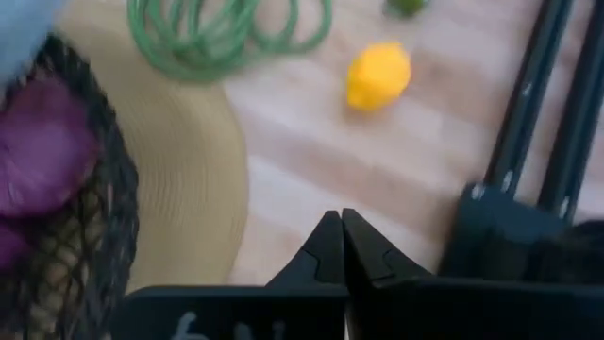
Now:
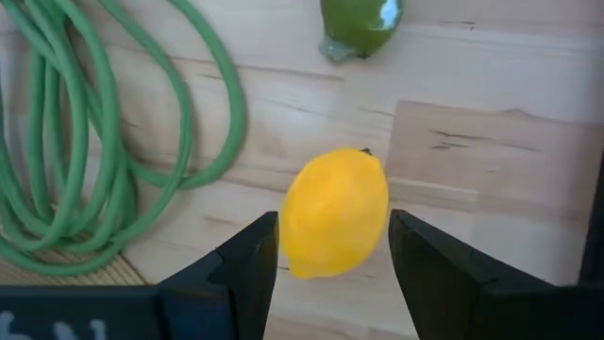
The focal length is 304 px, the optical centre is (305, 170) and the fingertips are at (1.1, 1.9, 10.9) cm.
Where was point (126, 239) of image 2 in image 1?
[230, 67]
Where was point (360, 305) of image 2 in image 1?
[371, 146]
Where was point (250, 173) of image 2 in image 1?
[323, 56]
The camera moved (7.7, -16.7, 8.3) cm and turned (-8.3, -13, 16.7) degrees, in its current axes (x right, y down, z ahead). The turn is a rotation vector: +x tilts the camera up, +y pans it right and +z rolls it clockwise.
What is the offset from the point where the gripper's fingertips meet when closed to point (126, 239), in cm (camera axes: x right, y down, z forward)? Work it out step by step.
Same point in image 1: (230, 67)
Lens distortion: small
Without the rotation = (230, 67) rotated by (8.3, 13, -16.7) degrees = (264, 38)
Disparity in y = 38 - 239 = -201 px
Pixels from centre = 38 - 170 = -132 px
Depth = (focal length × move down - pixels from centre × move ahead) / disparity = (304 × (-16.7) - (-132) × 8.3) / (-201) = (-5076.8 - (-1095.6)) / (-201) = -3981.2 / (-201) = 19.8 cm
Right of the camera = (x - centre x) × depth / focal length = (126 - 305) × 19.8 / 304 = -11.7 cm
Down from the camera = (y - centre y) × depth / focal length = (239 - 170) × 19.8 / 304 = 4.5 cm
From the fingertips = (right, down, depth) - fingertips = (-11.7, 4.5, 19.8) - (1.1, 1.9, 10.9) = (-12.8, 2.6, 8.9) cm
Between the fingers? no
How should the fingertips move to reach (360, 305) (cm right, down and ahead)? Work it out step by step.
Same point in image 1: (371, 146)
Lens distortion: small
Without the rotation = (371, 146) rotated by (8.3, 13, -16.7) degrees = (433, 67)
Disparity in y = 67 - 305 = -238 px
Pixels from centre = 67 - 170 = -103 px
Depth = (focal length × move down - pixels from centre × move ahead) / disparity = (304 × (-16.7) - (-103) × 8.3) / (-238) = (-5076.8 - (-854.9)) / (-238) = -4221.9 / (-238) = 17.7 cm
Right of the camera = (x - centre x) × depth / focal length = (360 - 305) × 17.7 / 304 = 3.2 cm
Down from the camera = (y - centre y) × depth / focal length = (305 - 170) × 17.7 / 304 = 7.9 cm
From the fingertips = (right, down, depth) - fingertips = (3.2, 7.9, 17.7) - (1.1, 1.9, 10.9) = (2.1, 6.0, 6.8) cm
Between the fingers? no
